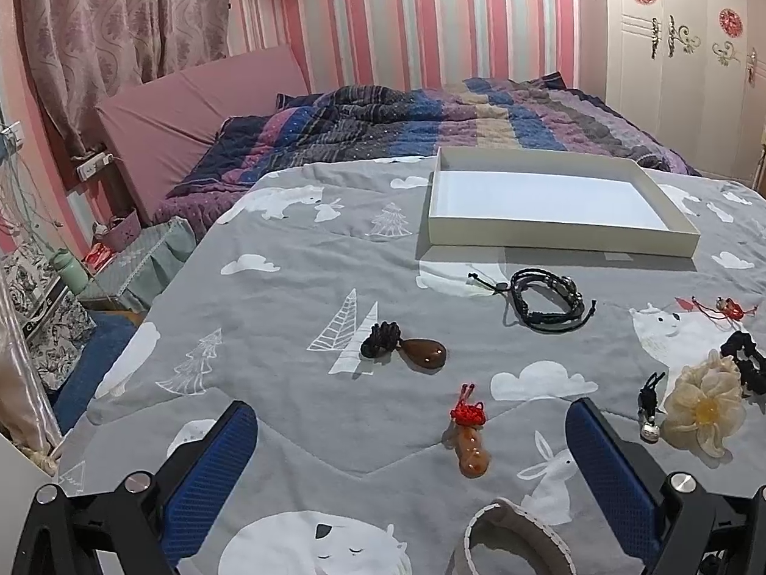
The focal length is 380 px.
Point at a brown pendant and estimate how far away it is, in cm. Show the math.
Location: (409, 350)
Opposite edges: (398, 349), (446, 357)
Span in pixels = sqrt((446 - 398)^2 + (357 - 349)^2) = 49 px
Physical span ≈ 3.8 cm
Depth = focal length * physical span / span in pixels = 380 * 3.8 / 49 = 29.5 cm
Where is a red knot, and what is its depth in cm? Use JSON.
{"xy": [468, 444], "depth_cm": 22.8}
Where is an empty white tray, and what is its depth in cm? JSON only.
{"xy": [555, 233], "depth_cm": 37.9}
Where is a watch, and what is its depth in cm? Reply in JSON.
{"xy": [516, 566], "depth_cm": 16.5}
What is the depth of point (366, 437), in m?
0.242
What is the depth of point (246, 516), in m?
0.197
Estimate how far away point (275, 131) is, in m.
1.539
